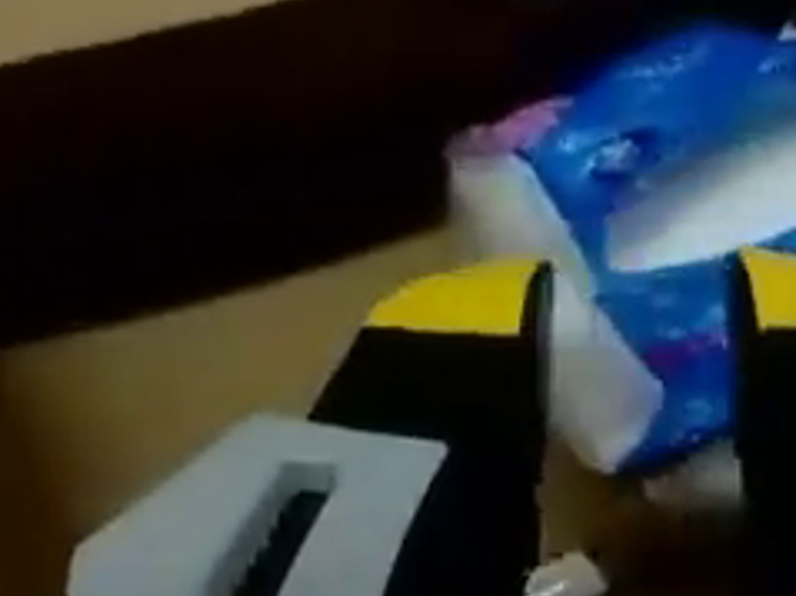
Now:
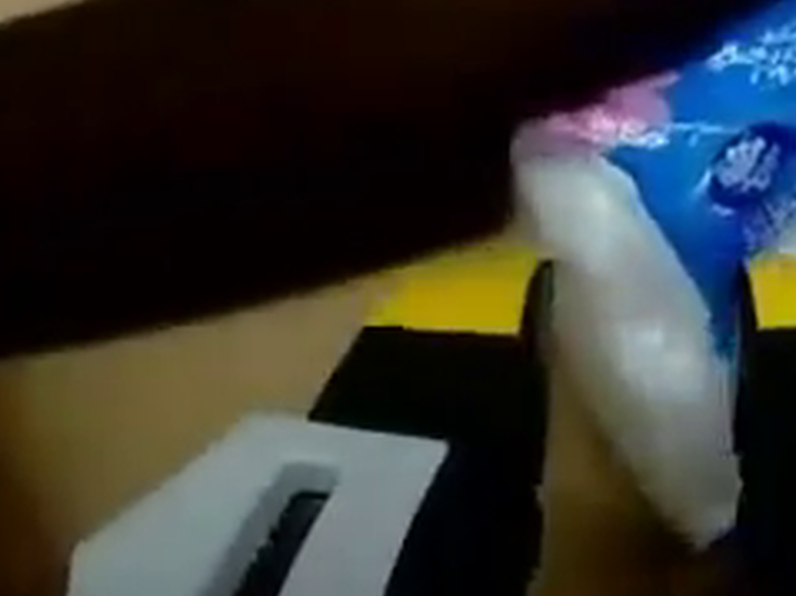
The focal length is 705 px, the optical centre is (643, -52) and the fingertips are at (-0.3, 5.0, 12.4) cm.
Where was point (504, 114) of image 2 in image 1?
[437, 128]
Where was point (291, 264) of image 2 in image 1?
[270, 260]
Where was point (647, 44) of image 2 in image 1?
[547, 75]
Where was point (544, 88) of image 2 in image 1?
[468, 107]
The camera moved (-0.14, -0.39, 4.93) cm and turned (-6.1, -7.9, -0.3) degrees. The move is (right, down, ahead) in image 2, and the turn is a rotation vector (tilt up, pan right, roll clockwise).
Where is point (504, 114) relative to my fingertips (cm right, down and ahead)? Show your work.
Same point in image 1: (437, 128)
Lens distortion: too large to triangulate
Estimated depth ≈ 13.7 cm
Right of the camera = (x − centre x) × depth ÷ focal length = (504 − 643) × 13.7 ÷ 705 = -2.7 cm
Down from the camera = (y − centre y) × depth ÷ focal length = (114 − (-52)) × 13.7 ÷ 705 = 3.2 cm
Offset = (right, down, depth) − fingertips = (-2.7, 3.2, 13.7) − (-0.3, 5.0, 12.4) = (-2.4, -1.8, 1.3) cm
Between the fingers? maybe
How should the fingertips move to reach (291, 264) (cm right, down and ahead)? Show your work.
Same point in image 1: (270, 260)
Lens distortion: too large to triangulate
Estimated depth ≈ 12.9 cm
Right of the camera ≈ -7.7 cm
Down from the camera ≈ 6.9 cm
Offset = (right, down, depth) − fingertips = (-7.7, 6.9, 12.9) − (-0.3, 5.0, 12.4) = (-7.4, 1.9, 0.5) cm
Between the fingers? no
